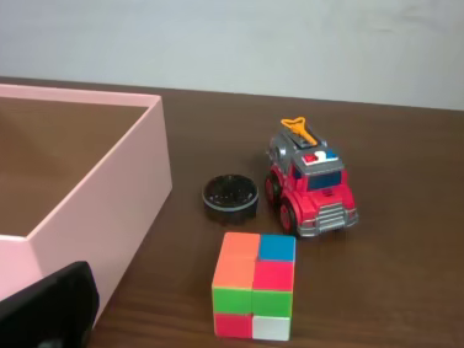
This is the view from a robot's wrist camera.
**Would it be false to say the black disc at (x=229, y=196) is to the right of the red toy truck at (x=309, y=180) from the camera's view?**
yes

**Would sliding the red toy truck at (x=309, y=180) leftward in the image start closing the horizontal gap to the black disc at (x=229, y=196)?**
yes

